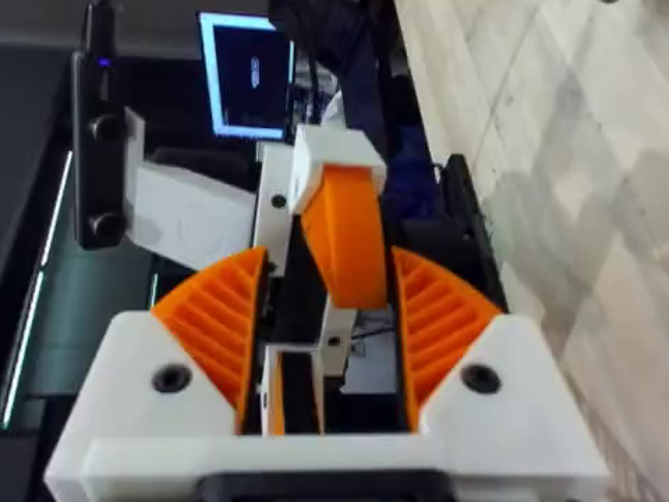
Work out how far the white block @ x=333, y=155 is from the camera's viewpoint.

around 0.213 meters

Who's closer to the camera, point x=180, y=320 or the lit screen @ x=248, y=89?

point x=180, y=320

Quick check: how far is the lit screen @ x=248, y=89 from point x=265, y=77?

around 0.092 meters

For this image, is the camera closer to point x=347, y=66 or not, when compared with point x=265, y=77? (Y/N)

Y

